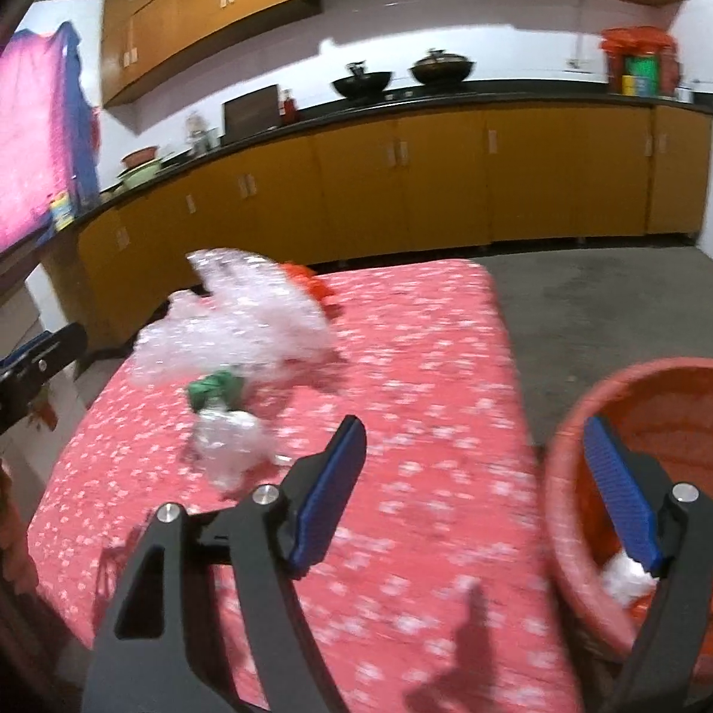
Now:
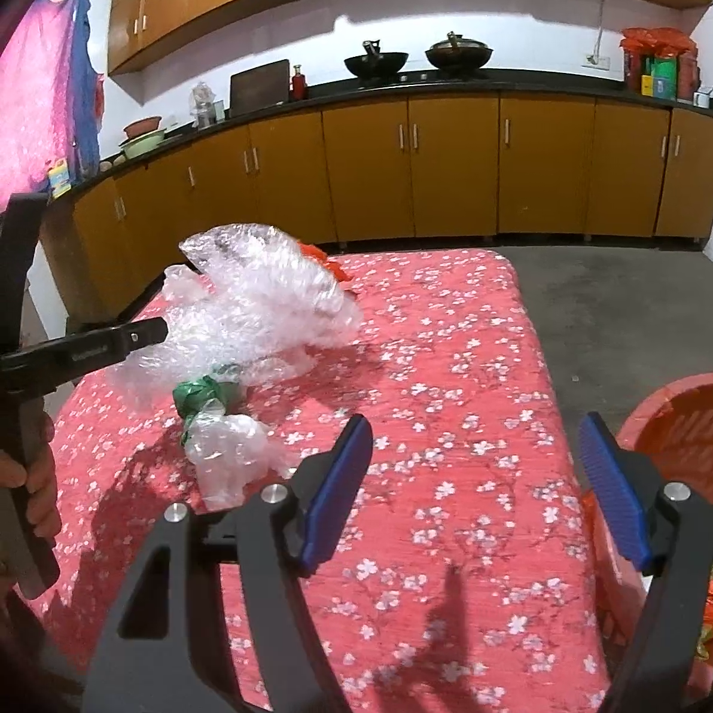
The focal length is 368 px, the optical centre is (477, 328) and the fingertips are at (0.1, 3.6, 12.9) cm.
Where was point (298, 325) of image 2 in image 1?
[286, 333]
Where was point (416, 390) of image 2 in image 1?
[391, 386]
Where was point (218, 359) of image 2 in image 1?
[220, 361]
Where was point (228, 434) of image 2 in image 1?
[230, 427]
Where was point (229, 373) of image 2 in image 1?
[232, 371]
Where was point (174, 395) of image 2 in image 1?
[183, 398]
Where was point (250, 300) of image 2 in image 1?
[246, 313]
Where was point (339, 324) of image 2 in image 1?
[322, 331]
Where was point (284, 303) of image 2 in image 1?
[274, 314]
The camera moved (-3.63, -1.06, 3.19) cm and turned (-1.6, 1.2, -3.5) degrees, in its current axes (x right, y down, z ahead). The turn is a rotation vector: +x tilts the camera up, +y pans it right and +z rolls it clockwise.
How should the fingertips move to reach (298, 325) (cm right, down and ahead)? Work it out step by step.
In image 1: (286, 333)
Lens distortion: too large to triangulate
Depth: about 25.2 cm
Right of the camera: about -13.4 cm
Down from the camera: about -0.2 cm
Offset = (right, down, depth) - fingertips = (-13.4, -0.2, 25.2) - (0.1, 3.6, 12.9) = (-13.5, -3.8, 12.3) cm
Would closing now pinch that exact spot? no
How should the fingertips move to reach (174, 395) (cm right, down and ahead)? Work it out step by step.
In image 1: (183, 398)
Lens distortion: too large to triangulate
Depth: about 19.0 cm
Right of the camera: about -21.3 cm
Down from the camera: about 4.7 cm
Offset = (right, down, depth) - fingertips = (-21.3, 4.7, 19.0) - (0.1, 3.6, 12.9) = (-21.4, 1.1, 6.1) cm
Would closing now pinch that exact spot? no
